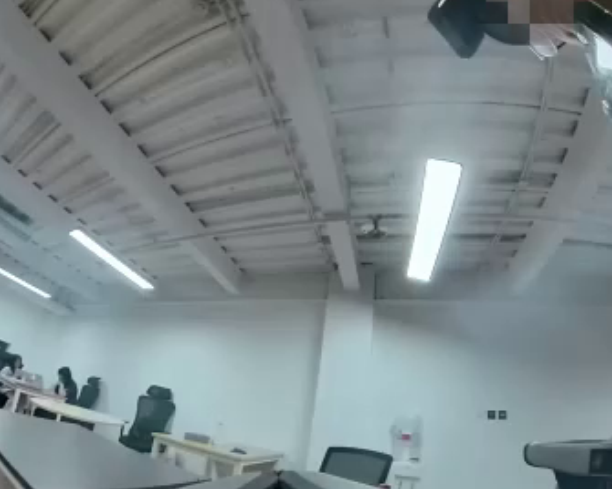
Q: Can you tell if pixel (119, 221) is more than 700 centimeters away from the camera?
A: no
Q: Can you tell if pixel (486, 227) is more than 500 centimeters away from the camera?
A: no
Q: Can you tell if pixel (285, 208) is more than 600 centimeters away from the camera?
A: no
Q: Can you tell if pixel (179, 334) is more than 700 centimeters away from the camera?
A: no
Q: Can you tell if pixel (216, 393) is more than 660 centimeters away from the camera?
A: no
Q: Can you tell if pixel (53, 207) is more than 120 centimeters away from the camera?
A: yes
